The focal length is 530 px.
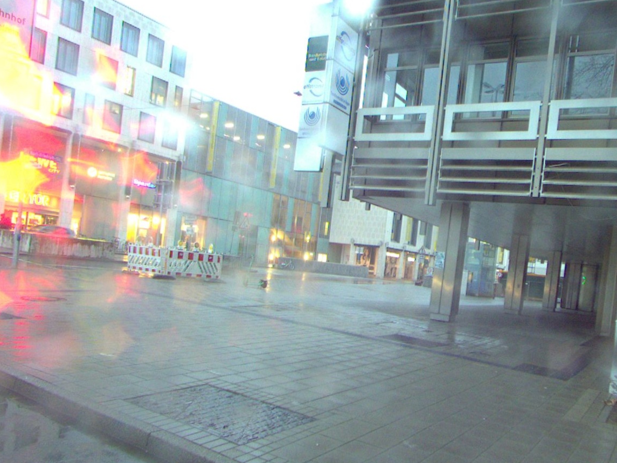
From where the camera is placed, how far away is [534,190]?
1124 cm

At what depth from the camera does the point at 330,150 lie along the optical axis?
13.5m

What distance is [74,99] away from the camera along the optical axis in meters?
11.8

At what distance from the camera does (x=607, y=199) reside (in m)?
10.3

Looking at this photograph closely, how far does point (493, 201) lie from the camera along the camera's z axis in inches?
507

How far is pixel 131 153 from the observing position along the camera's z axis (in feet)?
171

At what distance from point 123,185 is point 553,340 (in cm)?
4643

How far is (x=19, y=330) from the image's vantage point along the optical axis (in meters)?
7.74

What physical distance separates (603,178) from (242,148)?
57.9m

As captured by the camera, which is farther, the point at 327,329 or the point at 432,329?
the point at 432,329

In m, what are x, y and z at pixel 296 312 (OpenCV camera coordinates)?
(-0.27, 1.88, 12.79)

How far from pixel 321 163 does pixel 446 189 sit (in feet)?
17.3

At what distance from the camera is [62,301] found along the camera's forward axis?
37.0 feet

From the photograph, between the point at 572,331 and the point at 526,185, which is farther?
the point at 572,331

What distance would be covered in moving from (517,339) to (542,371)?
12.4 feet

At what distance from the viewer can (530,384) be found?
6.91 meters

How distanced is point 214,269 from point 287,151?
52.9 metres

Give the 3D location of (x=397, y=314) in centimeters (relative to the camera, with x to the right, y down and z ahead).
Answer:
(253, 226, 1479)

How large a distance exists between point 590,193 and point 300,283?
18579 millimetres

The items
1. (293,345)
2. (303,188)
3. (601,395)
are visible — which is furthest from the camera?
(303,188)

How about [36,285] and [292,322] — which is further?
[36,285]

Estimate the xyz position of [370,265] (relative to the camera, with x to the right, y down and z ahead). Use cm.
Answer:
(944, 489, 7923)

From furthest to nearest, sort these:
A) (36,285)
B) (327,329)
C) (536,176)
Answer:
(36,285) → (536,176) → (327,329)
